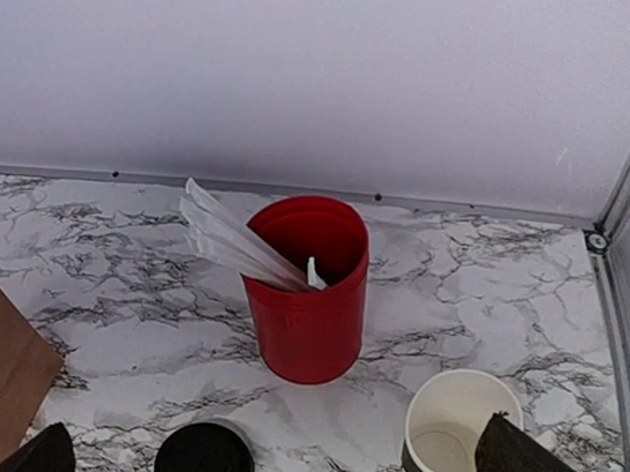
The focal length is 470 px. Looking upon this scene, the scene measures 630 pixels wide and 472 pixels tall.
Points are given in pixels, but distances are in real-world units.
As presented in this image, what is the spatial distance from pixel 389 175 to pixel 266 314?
12.86 inches

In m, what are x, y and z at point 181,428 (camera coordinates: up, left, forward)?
(-0.178, 0.120, 0.392)

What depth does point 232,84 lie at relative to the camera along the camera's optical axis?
0.55m

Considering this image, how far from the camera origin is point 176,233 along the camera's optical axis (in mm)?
585

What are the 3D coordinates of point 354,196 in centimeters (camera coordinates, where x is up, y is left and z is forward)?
(5.5, -5.4, 64.2)

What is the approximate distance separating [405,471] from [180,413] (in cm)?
21.9

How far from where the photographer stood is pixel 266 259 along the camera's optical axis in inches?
14.13

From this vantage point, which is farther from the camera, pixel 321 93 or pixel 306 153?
pixel 306 153

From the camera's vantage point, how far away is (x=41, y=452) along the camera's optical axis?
75 millimetres

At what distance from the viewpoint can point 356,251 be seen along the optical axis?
40.1 cm

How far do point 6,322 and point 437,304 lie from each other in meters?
0.44

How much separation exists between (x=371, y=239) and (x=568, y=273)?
0.834 feet

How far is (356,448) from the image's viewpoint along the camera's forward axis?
1.299 ft

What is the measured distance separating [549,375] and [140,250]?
50.5 cm

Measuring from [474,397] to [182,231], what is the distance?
40.9 cm

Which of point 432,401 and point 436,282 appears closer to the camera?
point 432,401

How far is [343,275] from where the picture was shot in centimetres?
43.8

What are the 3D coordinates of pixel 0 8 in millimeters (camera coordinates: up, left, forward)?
(323, 439, 497)

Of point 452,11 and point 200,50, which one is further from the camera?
point 200,50

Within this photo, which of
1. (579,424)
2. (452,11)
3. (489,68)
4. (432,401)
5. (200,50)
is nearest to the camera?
(432,401)

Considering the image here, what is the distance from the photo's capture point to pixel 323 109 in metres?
0.56

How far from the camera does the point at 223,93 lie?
56.5 centimetres

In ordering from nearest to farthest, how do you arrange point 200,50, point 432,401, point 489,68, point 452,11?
point 432,401, point 452,11, point 489,68, point 200,50
